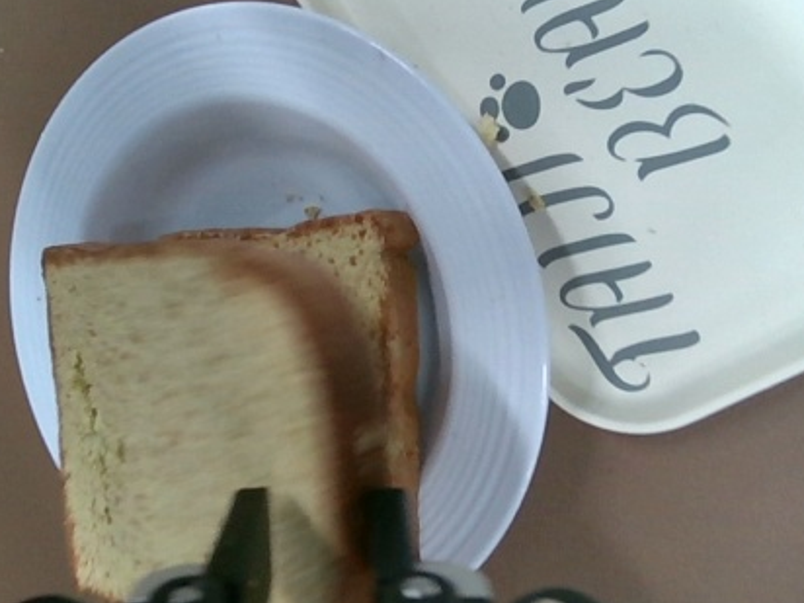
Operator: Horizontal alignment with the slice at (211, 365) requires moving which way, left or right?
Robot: left
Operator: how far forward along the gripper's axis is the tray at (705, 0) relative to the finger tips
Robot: 6 cm
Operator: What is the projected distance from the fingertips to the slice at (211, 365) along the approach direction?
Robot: 3 cm
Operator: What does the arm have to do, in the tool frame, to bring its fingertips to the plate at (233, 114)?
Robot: left 4 cm, up 10 cm, forward 11 cm
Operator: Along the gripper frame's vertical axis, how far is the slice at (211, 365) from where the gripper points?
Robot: up 3 cm
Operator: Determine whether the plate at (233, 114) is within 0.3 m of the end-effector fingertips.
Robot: yes
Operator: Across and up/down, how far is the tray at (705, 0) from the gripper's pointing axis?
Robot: right 11 cm, up 12 cm
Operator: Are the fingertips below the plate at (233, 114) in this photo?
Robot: yes
